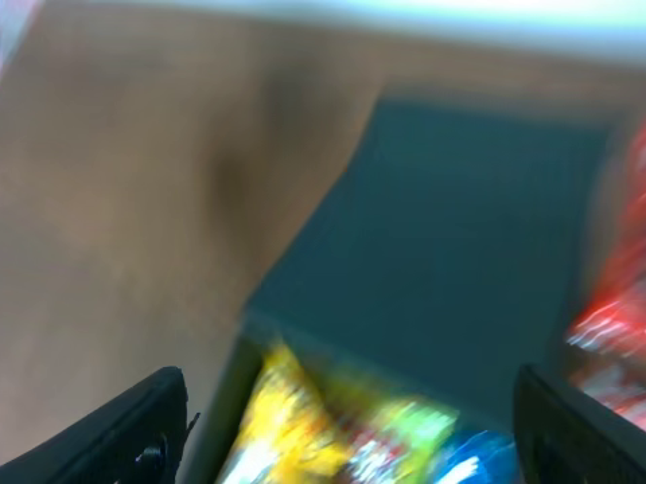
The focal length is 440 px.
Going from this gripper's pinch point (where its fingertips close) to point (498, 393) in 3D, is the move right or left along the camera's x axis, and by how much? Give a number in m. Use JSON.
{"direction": "right", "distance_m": 0.096}

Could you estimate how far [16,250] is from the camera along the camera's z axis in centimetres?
58.1

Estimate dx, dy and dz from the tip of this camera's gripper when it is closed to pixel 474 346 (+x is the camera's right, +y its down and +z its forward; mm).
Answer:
(89, 30, 170)

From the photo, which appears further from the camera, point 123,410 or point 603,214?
point 603,214

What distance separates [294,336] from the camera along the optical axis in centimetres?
29.6

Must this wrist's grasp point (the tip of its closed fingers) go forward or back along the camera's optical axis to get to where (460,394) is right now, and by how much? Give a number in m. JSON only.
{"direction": "forward", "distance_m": 0.153}

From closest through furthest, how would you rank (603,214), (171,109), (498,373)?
1. (498,373)
2. (603,214)
3. (171,109)

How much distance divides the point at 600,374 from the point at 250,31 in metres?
0.485

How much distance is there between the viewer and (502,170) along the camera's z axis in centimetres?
34.4

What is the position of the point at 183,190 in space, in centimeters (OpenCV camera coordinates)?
(-15.2, -5.7, 48.5)

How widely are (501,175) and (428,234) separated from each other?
8.0 centimetres

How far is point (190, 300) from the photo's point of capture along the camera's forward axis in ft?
1.451

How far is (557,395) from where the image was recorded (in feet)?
0.249

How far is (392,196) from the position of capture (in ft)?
1.198

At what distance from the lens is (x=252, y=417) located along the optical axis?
1.038 ft

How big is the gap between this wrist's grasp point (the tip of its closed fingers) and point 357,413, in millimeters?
247

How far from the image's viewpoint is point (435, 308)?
0.288m

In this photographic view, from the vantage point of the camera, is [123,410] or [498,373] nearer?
[123,410]

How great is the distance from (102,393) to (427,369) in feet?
1.182

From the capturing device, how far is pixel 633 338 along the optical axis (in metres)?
0.265

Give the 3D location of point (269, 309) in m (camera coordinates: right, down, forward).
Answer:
(-0.038, 0.049, 0.315)

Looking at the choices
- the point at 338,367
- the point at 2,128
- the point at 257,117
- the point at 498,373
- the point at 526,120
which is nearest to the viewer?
the point at 498,373

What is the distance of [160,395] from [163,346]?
0.384m

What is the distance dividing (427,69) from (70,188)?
1.511 ft

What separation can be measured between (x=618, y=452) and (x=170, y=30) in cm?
64.1

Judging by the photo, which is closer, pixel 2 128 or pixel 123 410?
pixel 123 410

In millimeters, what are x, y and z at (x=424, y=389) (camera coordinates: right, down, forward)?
(60, 87, 254)
